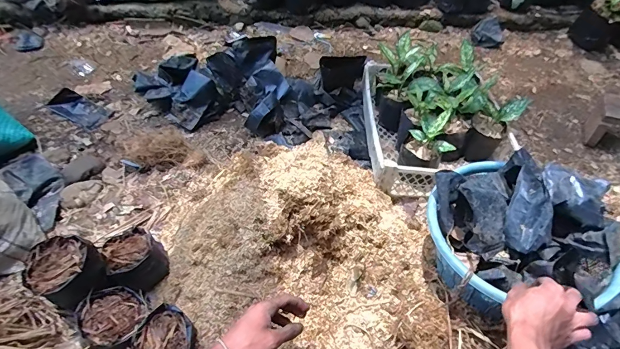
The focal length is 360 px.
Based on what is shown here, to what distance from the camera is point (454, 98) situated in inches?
41.29

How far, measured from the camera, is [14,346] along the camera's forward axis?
0.637 meters

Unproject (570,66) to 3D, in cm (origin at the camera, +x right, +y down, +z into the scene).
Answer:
(107.4, -44.3, 144.2)

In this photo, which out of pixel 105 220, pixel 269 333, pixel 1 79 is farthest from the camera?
pixel 1 79

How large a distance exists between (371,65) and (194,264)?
2.738 feet

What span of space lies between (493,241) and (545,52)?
4.133ft

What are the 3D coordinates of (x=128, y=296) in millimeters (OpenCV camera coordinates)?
(-362, 247, 740)

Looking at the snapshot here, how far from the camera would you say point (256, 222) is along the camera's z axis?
76.4 cm

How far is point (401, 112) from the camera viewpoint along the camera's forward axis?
1.073 meters

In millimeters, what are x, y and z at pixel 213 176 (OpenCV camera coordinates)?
(-269, 10, 1045)

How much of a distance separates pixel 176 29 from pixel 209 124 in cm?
61.9

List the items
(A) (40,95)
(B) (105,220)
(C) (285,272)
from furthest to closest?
1. (A) (40,95)
2. (B) (105,220)
3. (C) (285,272)

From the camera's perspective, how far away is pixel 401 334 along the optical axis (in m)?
0.698

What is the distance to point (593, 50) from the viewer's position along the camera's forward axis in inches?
59.40

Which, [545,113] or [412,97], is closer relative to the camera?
[412,97]

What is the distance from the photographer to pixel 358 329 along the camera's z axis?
710 mm

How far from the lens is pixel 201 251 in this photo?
78.4 centimetres

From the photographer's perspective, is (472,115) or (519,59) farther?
(519,59)

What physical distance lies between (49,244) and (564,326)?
2.886 feet

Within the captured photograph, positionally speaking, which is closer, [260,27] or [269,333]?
[269,333]

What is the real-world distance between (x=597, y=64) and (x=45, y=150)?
79.61 inches

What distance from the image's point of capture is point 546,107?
1.267m

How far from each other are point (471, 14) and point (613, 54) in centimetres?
62.4
